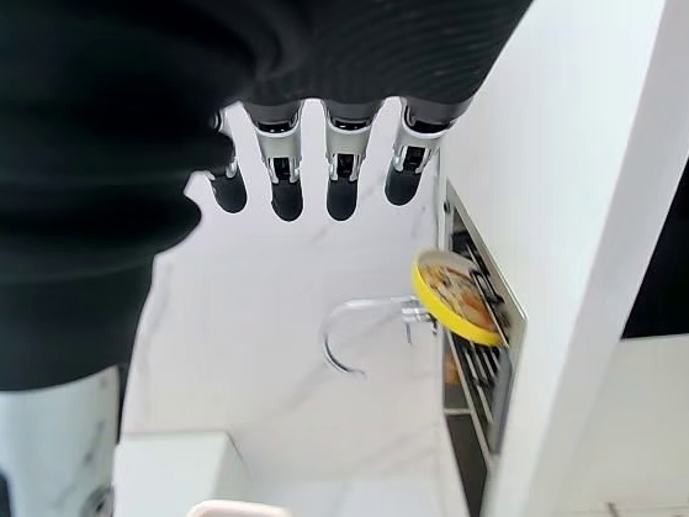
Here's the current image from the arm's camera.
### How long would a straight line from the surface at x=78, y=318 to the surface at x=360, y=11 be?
In the real scene, the surface at x=78, y=318 and the surface at x=360, y=11 are separated by 6.7 cm, point to point.

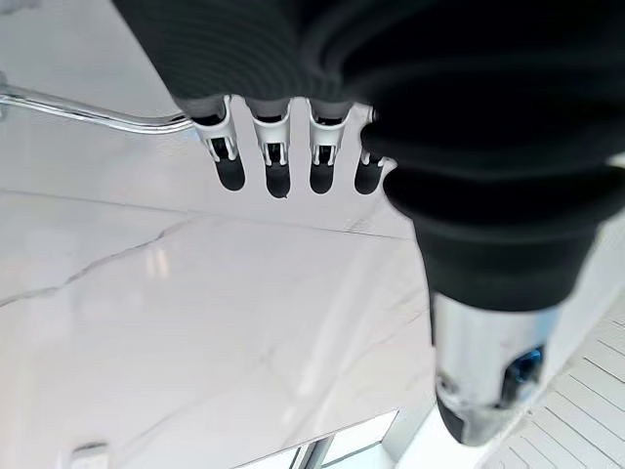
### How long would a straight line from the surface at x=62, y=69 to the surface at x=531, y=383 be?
In the real scene, the surface at x=62, y=69 and the surface at x=531, y=383 are separated by 55.3 cm, point to point.

